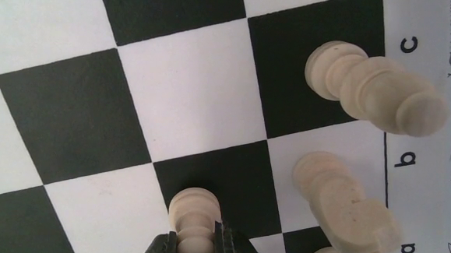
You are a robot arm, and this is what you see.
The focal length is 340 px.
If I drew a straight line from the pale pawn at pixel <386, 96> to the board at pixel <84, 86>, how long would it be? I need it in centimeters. approximately 7.7 centimeters
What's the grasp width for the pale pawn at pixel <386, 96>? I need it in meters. approximately 0.015 meters
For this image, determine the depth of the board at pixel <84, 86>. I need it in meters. approximately 0.098 meters
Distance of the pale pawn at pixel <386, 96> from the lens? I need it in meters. approximately 0.065 meters
